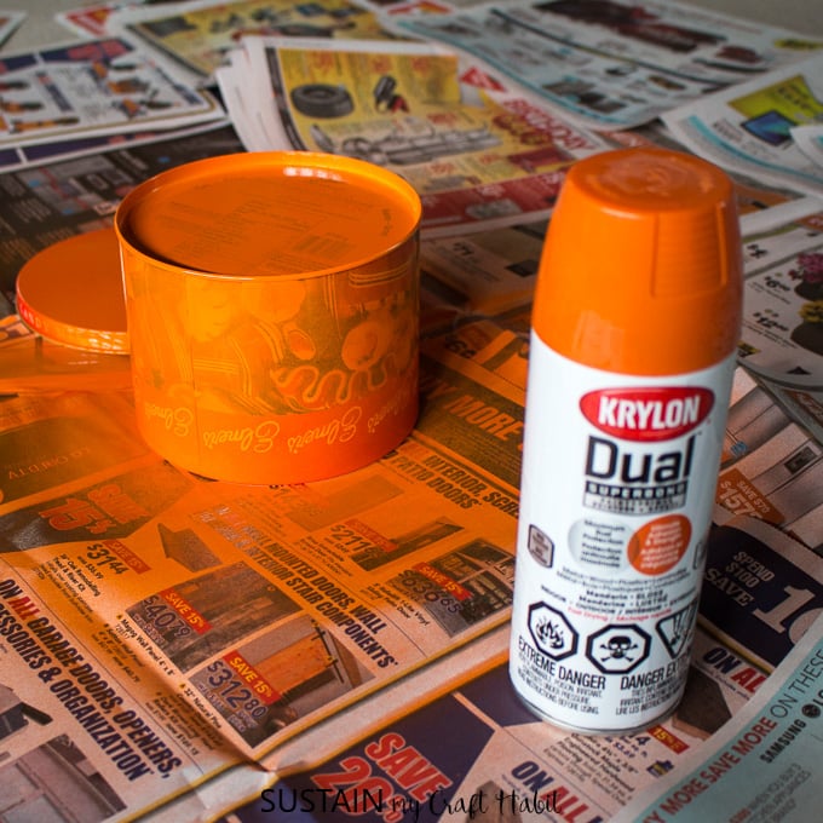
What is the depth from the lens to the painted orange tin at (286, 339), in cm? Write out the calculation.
Opposite edges: (267, 152), (267, 485)
Physical span parallel to the image plane ≈ 20.2 cm
Apparent span = 485 - 152 = 333 px
Focal length ≈ 1080 px
Depth = focal length × physical span / apparent span = 1080 × 20.2 / 333 = 65.5 cm
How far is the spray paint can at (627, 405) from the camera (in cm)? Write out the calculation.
Opposite edges: (660, 150), (576, 732)
Physical span parallel to the image plane ≈ 23.5 cm
Apparent span = √((660 - 576)² + (732 - 150)²) = 588 px
Depth = focal length × physical span / apparent span = 1080 × 23.5 / 588 = 43.2 cm
